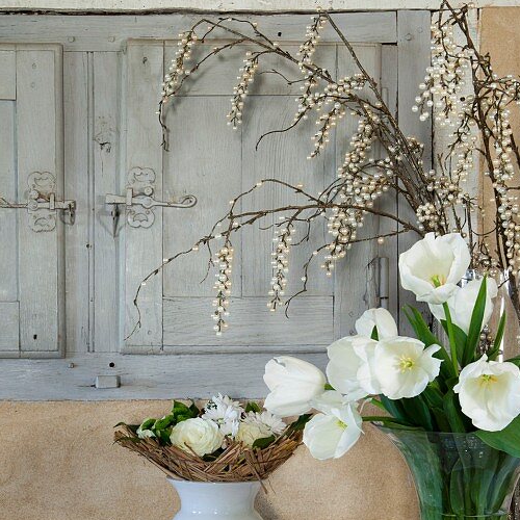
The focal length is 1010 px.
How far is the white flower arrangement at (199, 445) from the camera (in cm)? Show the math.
Edges: (114, 437), (302, 441)
Physical size: about 31.6 cm
Apparent size = sqrt((302 - 114)^2 + (441 - 437)^2) = 188 px
Depth = focal length * physical size / apparent size = 1010 * 31.6 / 188 = 169.8 cm
